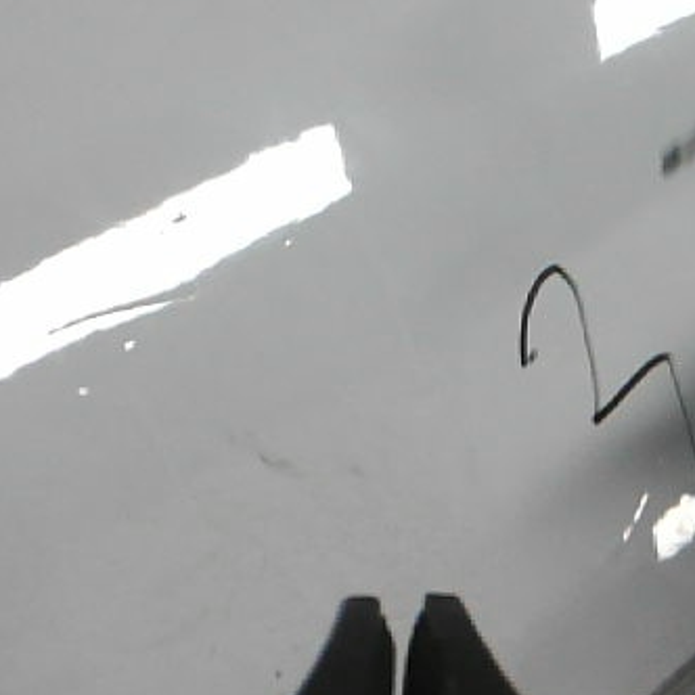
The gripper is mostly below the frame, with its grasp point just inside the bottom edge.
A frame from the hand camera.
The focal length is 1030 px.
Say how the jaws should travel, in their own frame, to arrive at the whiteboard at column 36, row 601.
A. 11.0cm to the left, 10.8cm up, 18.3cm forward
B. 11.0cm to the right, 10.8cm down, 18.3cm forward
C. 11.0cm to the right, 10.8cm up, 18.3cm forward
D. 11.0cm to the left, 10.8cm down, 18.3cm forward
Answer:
D
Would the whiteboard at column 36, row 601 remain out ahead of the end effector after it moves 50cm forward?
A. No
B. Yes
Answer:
A
